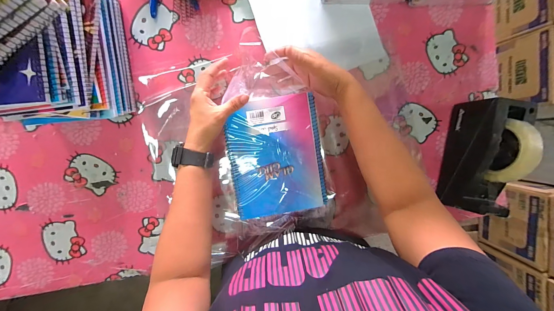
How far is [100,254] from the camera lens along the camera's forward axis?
18.18 inches

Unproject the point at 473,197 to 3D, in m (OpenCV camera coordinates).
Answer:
(0.364, 0.078, 0.437)

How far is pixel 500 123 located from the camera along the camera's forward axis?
1.268ft

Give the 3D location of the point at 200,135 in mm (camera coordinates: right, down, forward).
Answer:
(-114, -31, 353)

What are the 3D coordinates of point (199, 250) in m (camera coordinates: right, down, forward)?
(-0.115, 0.140, 0.347)

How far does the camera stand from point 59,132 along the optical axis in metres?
0.44

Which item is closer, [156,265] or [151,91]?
[156,265]

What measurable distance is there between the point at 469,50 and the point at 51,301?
2.09 m

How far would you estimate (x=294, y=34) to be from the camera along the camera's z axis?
1.467 ft

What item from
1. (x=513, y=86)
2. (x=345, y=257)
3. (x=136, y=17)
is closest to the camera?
(x=345, y=257)

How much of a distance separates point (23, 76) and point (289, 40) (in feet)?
1.25

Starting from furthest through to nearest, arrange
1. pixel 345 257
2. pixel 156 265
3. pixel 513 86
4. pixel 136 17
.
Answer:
pixel 513 86, pixel 136 17, pixel 156 265, pixel 345 257

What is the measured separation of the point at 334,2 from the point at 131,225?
1.886 ft

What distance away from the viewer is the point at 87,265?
1.516ft

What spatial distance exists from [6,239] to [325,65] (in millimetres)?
669

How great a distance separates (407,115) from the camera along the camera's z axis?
46.7 centimetres

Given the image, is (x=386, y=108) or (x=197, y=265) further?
(x=386, y=108)

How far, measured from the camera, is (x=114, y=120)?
0.44 meters

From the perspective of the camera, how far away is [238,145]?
400 millimetres

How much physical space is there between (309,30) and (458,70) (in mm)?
308

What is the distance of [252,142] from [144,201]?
0.25 m

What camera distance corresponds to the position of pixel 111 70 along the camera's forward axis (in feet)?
1.25
